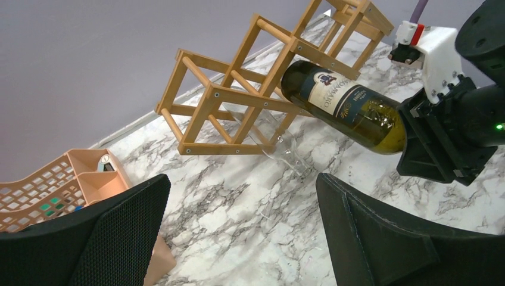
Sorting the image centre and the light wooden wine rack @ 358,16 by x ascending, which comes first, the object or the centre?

The centre

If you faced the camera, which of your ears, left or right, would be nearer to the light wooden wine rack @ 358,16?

Left

